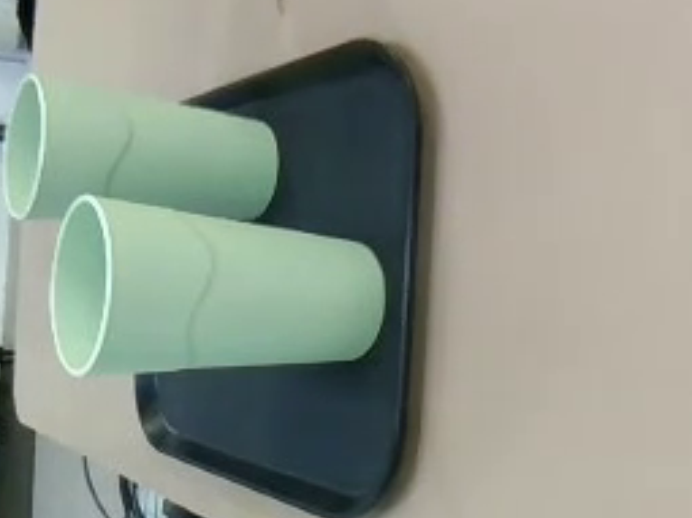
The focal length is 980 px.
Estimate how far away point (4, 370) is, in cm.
436.7
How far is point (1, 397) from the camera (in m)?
4.353
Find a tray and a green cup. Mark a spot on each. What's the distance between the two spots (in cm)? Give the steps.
Tray: at (305, 435), depth ≈ 58.2 cm
Green cup: at (161, 288), depth ≈ 44.1 cm
Difference in the image plane ≈ 10.6 cm
Depth difference = 58.2 − 44.1 = 14.1 cm
Distance = √(difference in the image plane² + depth difference²) = √(10.6² + 14.1²) = 17.6 cm
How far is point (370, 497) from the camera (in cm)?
50.4
